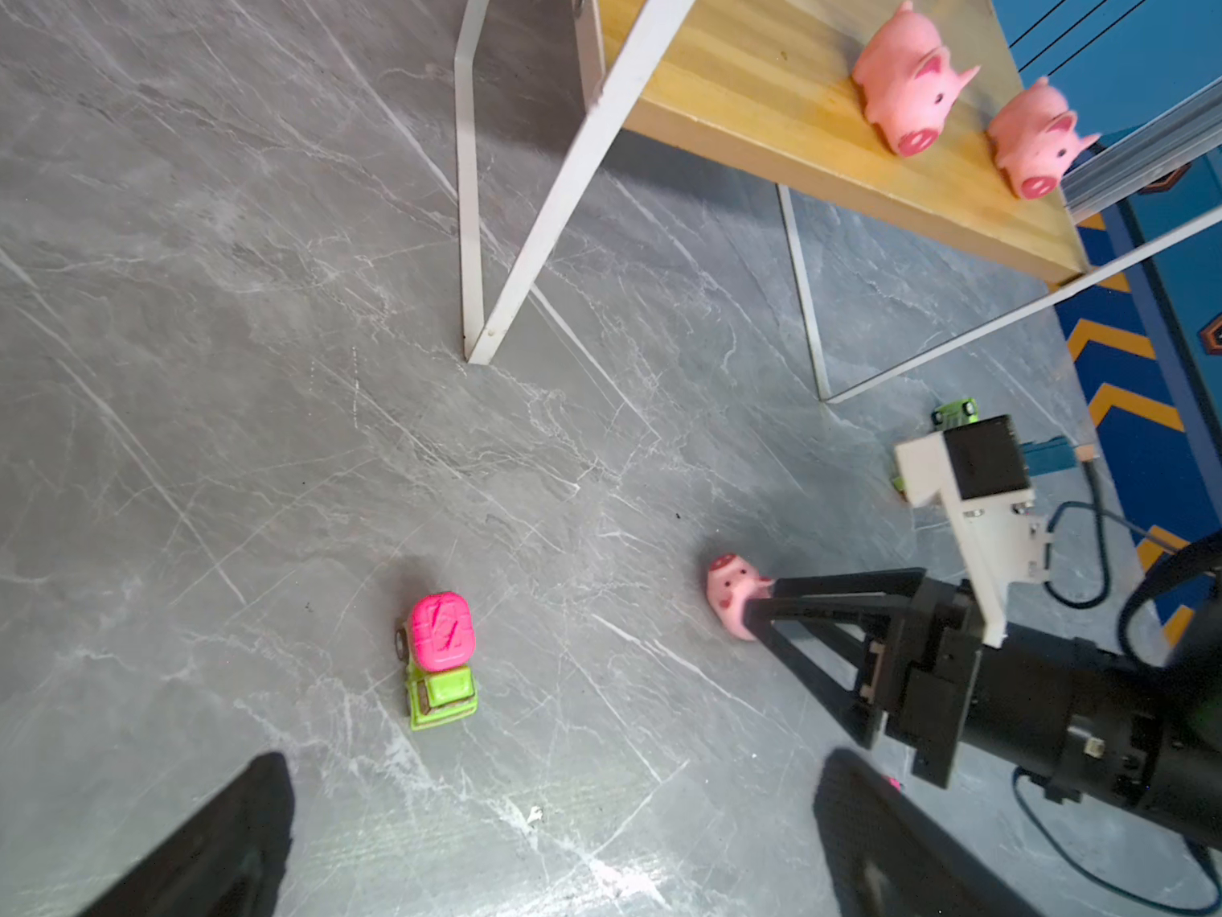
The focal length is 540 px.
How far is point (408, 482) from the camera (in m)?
0.268
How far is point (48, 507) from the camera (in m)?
0.207
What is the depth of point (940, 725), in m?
0.227
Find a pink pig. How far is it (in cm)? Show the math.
Pixel: (903, 75)
Edges: (869, 43), (945, 118)
Size in pixels = sqrt((945 - 869)^2 + (118 - 43)^2) = 107 px
Real size: about 4.1 cm
Depth = focal length * real size / size in pixels = 540 * 4.1 / 107 = 20.7 cm
